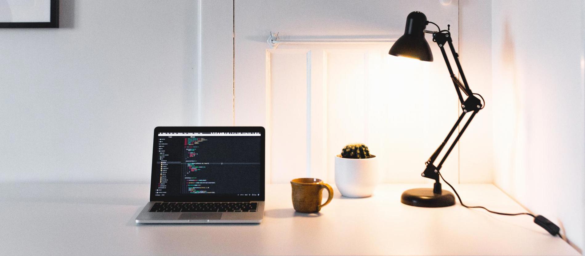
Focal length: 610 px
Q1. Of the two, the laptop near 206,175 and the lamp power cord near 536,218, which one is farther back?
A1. The laptop, I'd say.

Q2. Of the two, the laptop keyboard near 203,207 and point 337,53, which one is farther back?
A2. Point 337,53, I'd say.

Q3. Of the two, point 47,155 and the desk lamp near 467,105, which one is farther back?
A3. Point 47,155, I'd say.

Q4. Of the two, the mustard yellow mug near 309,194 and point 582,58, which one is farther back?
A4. The mustard yellow mug near 309,194, I'd say.

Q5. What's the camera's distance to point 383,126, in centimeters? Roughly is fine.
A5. Looks like 199 centimeters.

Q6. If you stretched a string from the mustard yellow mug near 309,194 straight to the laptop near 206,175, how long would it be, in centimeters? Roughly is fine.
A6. roughly 31 centimeters

